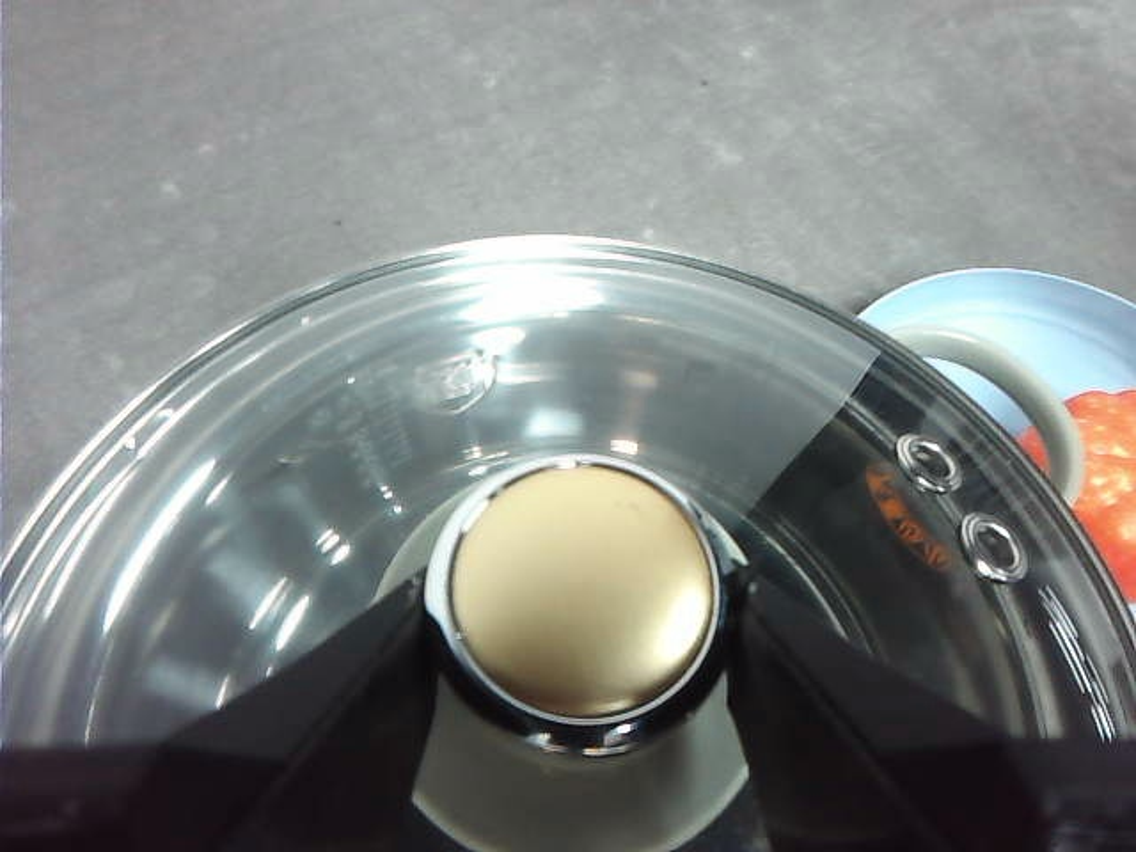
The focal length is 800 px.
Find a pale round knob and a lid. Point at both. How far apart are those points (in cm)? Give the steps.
Pale round knob: pixel (581, 581), depth: about 11.0 cm
Lid: pixel (254, 501), depth: about 20.5 cm
Difference across the image: about 8.3 cm
Depth difference = 20.5 - 11.0 = 9.5 cm
Total distance = sqrt(difference across the image^2 + depth difference^2) = sqrt(8.3^2 + 9.5^2) = 12.6 cm
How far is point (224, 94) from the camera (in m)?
0.442
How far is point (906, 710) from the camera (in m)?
0.084
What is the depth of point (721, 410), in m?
0.214
